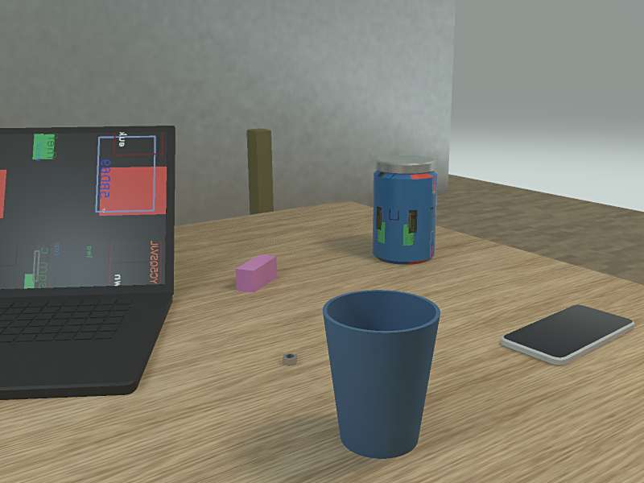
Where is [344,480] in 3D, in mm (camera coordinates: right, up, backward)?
(16, -162, -457)

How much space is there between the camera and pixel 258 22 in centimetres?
421.7

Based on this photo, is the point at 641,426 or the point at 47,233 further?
the point at 47,233

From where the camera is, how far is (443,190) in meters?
6.06

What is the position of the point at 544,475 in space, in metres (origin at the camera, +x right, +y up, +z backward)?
(0.152, -0.160, -0.461)

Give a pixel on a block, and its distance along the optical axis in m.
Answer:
(256, 273), 0.822 m

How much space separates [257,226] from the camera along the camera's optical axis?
3.742 ft

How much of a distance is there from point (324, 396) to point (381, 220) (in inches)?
15.49

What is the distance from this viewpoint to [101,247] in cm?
79.9

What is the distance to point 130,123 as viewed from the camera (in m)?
3.71

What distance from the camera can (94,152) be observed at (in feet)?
2.71

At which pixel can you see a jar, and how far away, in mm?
[404, 209], 900 mm

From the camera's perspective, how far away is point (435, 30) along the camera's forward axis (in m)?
5.54

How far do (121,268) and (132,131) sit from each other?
0.570ft

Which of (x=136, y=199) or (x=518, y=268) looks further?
(x=518, y=268)

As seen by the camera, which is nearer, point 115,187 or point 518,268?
point 115,187

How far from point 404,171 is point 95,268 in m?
0.41

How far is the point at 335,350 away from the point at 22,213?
20.01 inches

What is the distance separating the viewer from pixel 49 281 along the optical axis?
2.577 feet
